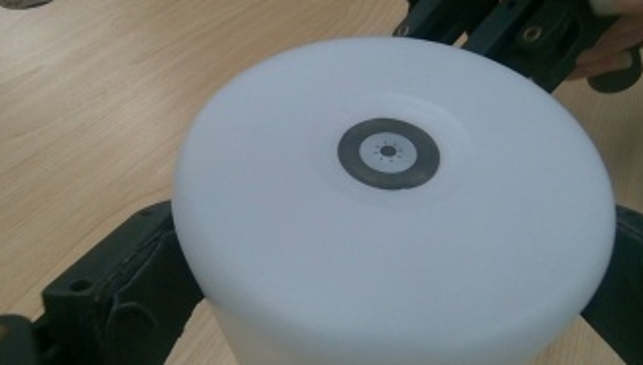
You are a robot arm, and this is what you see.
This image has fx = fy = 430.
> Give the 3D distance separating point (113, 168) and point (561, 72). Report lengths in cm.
22.5cm
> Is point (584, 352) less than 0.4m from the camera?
yes
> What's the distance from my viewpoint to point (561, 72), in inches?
5.3in
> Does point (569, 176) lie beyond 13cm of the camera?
no
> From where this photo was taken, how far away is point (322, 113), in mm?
74mm
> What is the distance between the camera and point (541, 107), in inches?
2.9in
